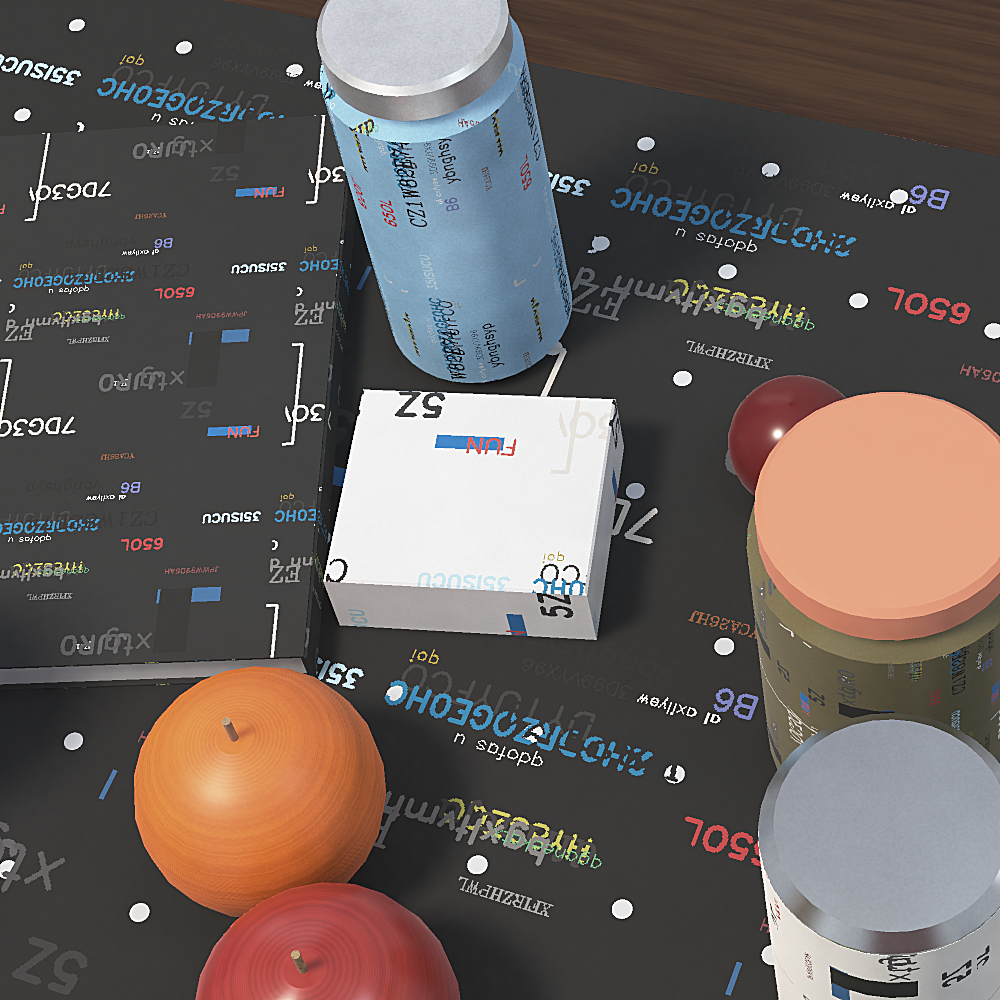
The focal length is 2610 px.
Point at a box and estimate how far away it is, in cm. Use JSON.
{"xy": [477, 514], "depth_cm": 82.4}
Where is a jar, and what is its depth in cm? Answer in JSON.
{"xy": [879, 569], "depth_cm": 67.3}
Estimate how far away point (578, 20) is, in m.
1.974
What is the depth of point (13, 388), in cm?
89.5
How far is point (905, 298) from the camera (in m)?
0.882
